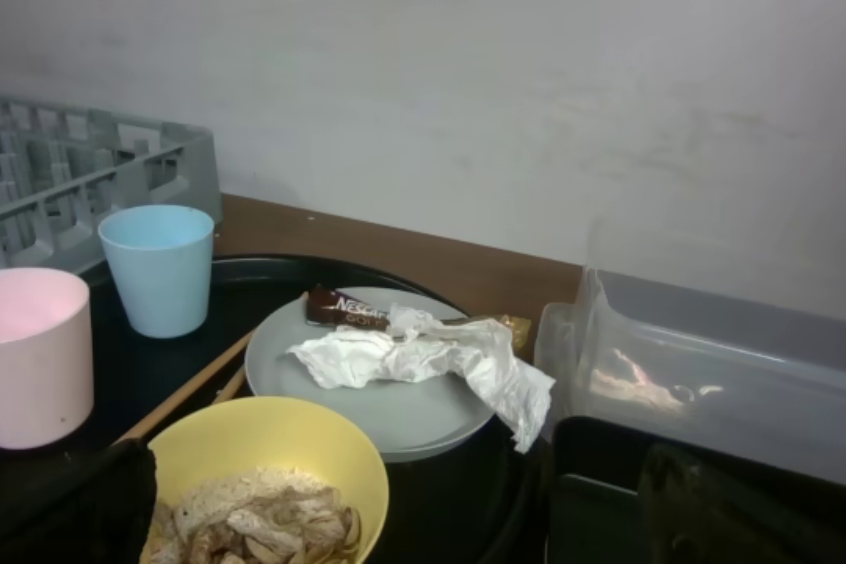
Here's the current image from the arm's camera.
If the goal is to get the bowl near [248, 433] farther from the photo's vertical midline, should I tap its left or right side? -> right
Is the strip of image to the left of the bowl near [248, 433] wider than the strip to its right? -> no
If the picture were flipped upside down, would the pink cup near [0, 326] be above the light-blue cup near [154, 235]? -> yes
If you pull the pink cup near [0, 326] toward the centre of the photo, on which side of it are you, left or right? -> right
